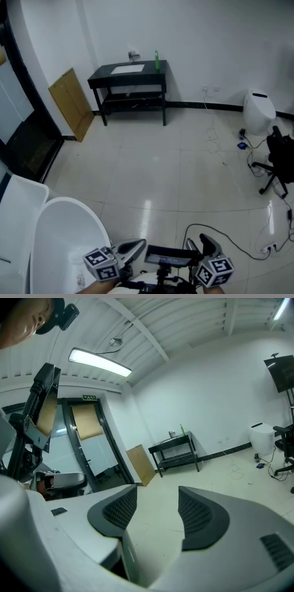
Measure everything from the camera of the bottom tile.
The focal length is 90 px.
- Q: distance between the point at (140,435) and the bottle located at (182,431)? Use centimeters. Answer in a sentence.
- Between the point at (140,435) and the bottle located at (182,431), the distance is 122.3 centimeters.
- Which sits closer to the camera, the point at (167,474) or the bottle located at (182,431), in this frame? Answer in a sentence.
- Of the point at (167,474) and the bottle located at (182,431), the one in front from the camera's view is the bottle located at (182,431).
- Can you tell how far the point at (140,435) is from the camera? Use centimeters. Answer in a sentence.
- In camera coordinates, the point at (140,435) has a depth of 245.1 centimeters.
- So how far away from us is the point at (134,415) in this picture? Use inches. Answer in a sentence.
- The depth of the point at (134,415) is 93.3 inches.
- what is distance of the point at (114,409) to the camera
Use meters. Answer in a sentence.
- The distance between the lens and the point at (114,409) is 2.135 meters.
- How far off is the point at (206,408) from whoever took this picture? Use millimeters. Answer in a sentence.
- The camera is separated from the point at (206,408) by 1526 millimeters.
